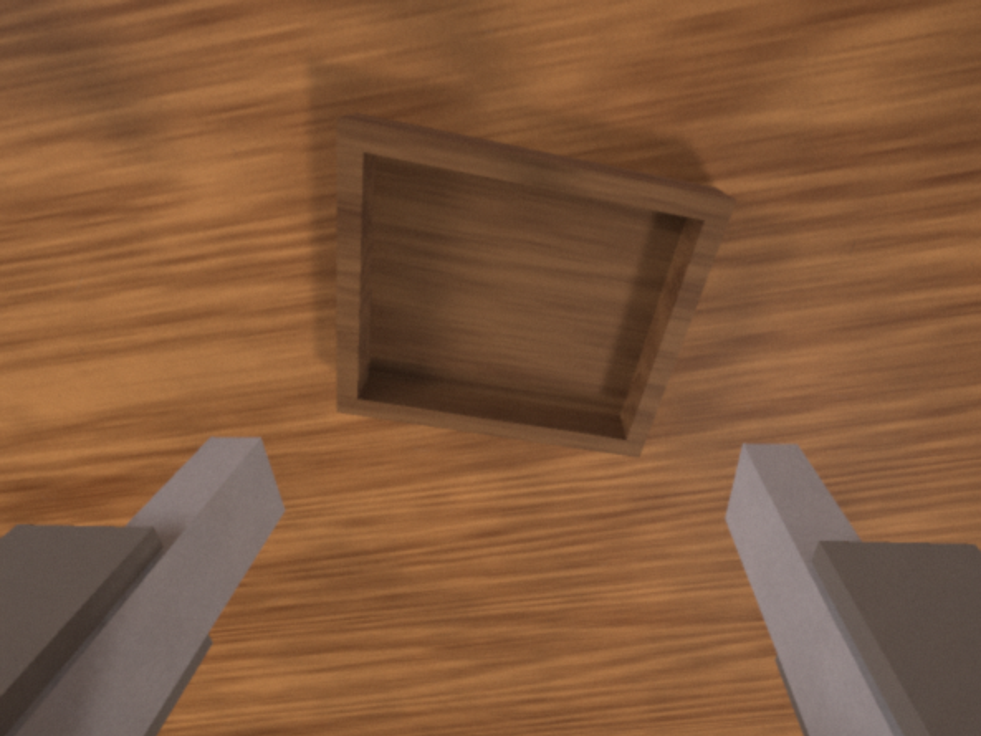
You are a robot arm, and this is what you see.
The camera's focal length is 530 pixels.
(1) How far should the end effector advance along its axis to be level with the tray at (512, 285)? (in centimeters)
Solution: 7.6 cm
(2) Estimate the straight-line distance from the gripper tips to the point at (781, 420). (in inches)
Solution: 5.2 in
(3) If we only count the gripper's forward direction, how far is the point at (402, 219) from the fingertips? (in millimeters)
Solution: 74 mm
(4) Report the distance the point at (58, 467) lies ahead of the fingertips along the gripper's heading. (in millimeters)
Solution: 72 mm
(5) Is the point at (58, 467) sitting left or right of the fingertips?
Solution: left
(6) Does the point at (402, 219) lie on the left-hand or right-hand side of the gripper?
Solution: left
